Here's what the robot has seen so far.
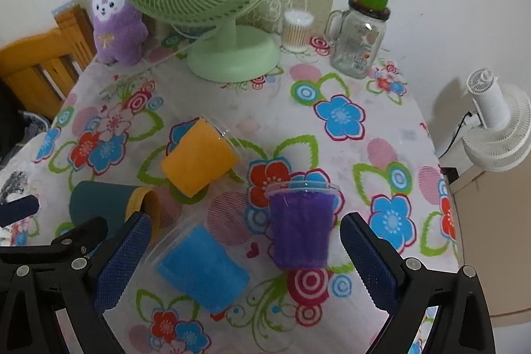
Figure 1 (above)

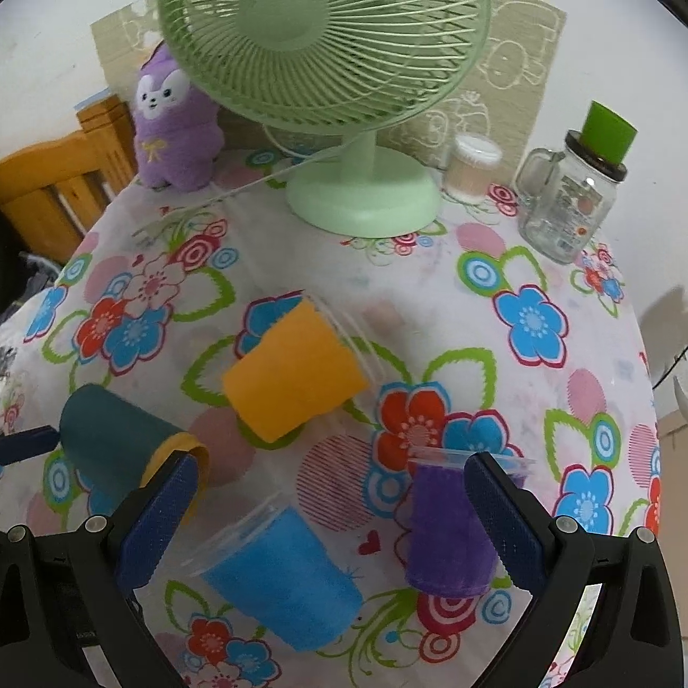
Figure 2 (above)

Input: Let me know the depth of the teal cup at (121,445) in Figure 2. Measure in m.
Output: 0.158
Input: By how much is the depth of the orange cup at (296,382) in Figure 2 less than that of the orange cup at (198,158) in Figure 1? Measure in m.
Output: 0.059
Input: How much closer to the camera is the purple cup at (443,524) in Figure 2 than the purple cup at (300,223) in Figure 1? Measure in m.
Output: 0.052
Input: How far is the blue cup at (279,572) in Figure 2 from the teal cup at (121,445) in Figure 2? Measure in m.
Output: 0.115
